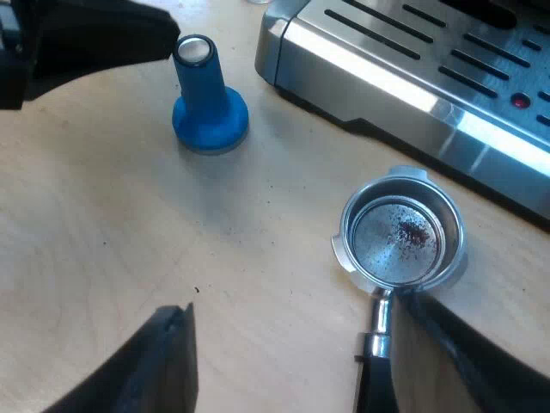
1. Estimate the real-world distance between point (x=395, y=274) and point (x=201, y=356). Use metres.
0.116 meters
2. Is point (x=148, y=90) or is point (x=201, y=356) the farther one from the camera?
Point (x=148, y=90)
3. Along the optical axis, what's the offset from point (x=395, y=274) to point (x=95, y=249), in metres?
0.054 meters
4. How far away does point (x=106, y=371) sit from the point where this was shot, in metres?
0.086 meters
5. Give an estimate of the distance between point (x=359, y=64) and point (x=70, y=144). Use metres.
0.196 meters
